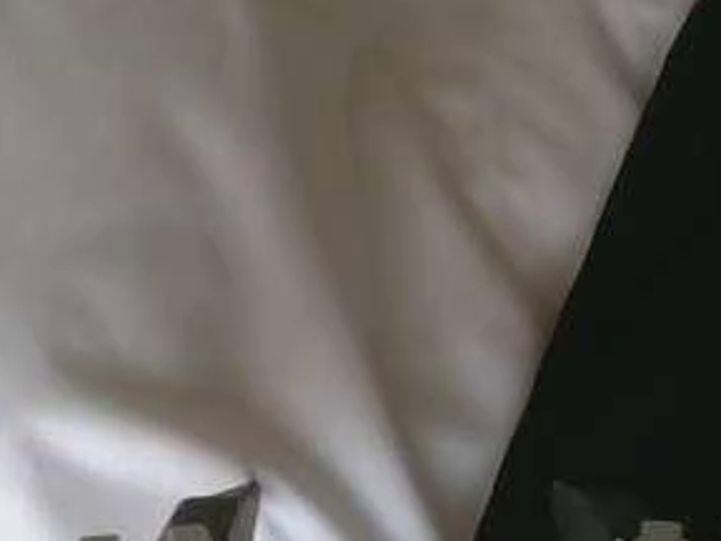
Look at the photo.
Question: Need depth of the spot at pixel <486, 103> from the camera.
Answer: Close to 35.8 cm.

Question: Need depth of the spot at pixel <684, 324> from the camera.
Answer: Close to 31.2 cm.

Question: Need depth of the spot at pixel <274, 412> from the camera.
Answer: Close to 24.5 cm.

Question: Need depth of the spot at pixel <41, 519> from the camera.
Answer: Close to 22.2 cm.

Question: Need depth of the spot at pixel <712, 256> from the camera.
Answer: Close to 32.8 cm.

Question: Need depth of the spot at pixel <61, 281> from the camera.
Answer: Close to 24.0 cm.

